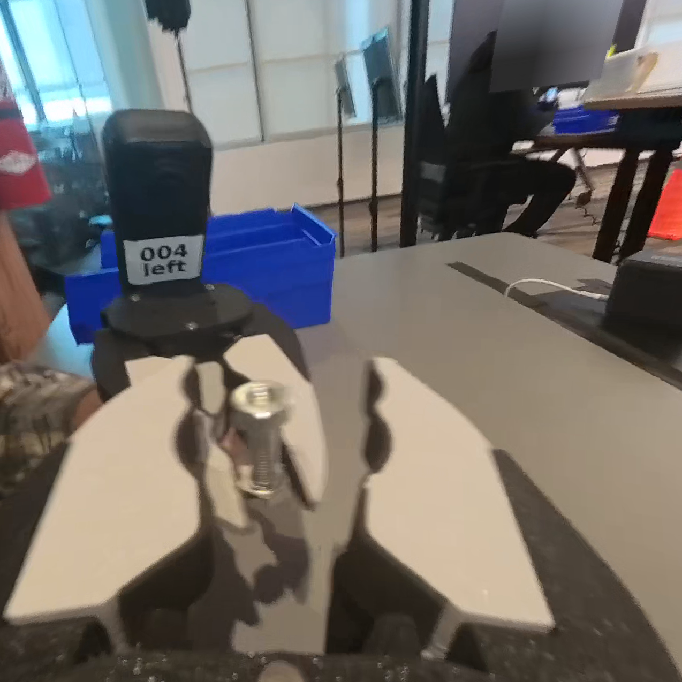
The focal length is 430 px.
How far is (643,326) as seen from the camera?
0.48 m

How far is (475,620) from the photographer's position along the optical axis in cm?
5.9

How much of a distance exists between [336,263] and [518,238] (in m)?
0.31

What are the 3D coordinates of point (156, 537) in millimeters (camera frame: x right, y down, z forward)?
(-31, 32, 64)

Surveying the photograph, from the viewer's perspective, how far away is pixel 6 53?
3743 mm

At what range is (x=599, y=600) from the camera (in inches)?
2.54

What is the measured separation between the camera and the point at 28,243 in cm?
213.8

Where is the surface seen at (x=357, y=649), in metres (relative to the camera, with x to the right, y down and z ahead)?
(0.007, 0.145, 0.188)

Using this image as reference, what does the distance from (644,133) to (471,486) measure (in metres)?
2.24

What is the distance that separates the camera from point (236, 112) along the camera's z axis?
4.68m

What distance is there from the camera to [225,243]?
0.63 metres

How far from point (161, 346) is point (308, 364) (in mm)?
248

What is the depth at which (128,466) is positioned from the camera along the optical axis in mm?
77

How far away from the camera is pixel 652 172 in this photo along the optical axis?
2257 millimetres

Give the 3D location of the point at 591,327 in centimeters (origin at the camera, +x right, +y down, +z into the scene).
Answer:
(24.6, -0.7, 48.0)
